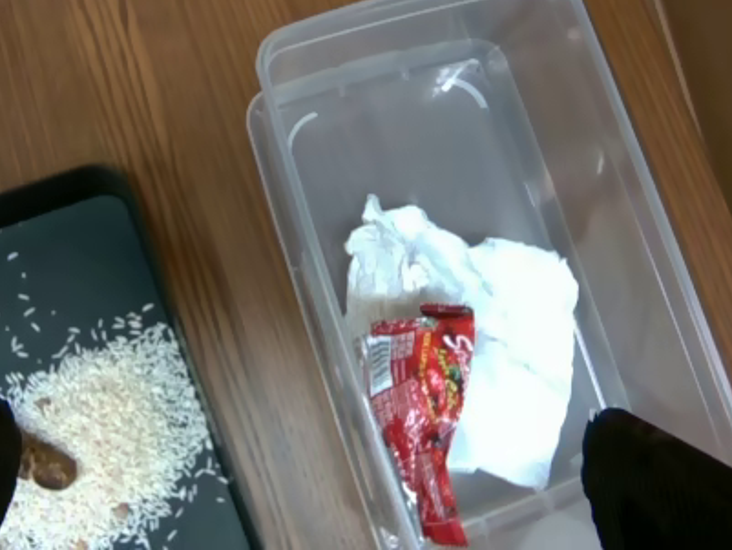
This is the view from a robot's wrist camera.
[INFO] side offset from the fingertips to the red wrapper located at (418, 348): right: 6.2 cm
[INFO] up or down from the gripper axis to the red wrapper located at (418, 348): down
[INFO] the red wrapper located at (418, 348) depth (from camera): 32.8 cm
